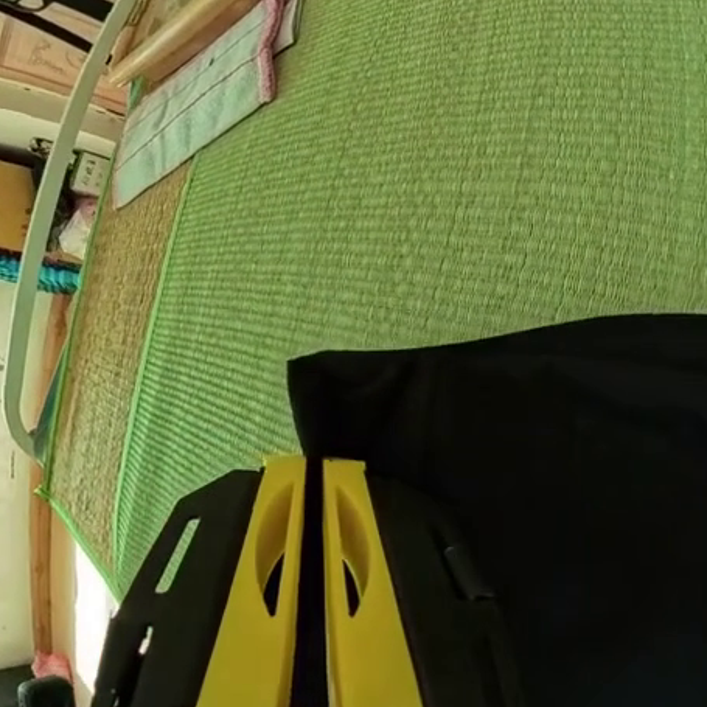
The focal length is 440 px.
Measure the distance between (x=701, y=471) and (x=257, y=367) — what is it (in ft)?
1.088

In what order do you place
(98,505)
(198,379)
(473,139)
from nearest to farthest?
(473,139) → (198,379) → (98,505)

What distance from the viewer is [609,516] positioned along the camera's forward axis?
0.607 ft

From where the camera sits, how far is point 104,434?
581mm

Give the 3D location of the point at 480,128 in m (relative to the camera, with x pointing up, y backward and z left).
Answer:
(0.161, -0.289, -0.089)

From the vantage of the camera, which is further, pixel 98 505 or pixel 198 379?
pixel 98 505

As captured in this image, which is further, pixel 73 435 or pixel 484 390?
pixel 73 435

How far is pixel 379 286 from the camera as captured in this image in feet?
1.034

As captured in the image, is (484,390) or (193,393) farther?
(193,393)

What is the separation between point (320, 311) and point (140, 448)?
1.047ft

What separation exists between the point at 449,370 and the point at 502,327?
0.141ft

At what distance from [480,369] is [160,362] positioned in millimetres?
402

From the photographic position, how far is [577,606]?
179 millimetres

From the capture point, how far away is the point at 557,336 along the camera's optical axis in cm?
21.1

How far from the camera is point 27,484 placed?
2593mm

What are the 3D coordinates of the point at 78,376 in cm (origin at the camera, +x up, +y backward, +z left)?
(-1.9, -69.9, 49.4)

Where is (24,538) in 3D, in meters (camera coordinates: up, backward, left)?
(-1.286, -2.558, 2.564)

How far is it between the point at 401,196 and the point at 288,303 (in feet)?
0.418

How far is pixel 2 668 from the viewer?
2.278 m

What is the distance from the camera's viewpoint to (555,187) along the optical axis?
9.85 inches

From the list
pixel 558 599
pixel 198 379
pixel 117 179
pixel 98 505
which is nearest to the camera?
pixel 558 599

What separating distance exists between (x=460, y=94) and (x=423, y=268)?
14.3 cm

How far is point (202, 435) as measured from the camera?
0.419m
